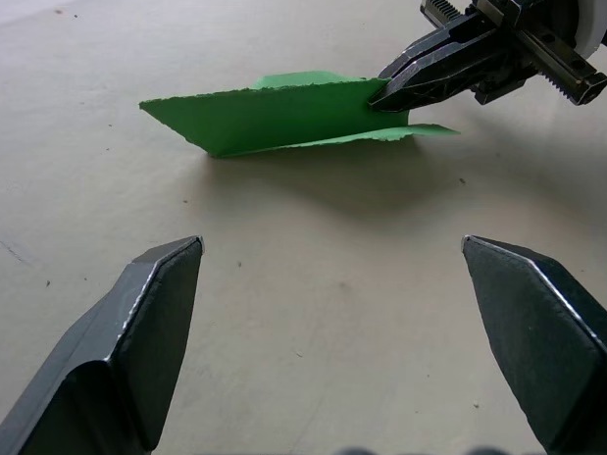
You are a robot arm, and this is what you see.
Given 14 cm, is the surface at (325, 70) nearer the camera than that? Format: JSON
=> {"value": false}
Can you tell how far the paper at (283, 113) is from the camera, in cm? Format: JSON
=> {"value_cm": 18.5}
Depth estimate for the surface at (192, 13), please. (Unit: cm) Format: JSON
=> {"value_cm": 25.7}
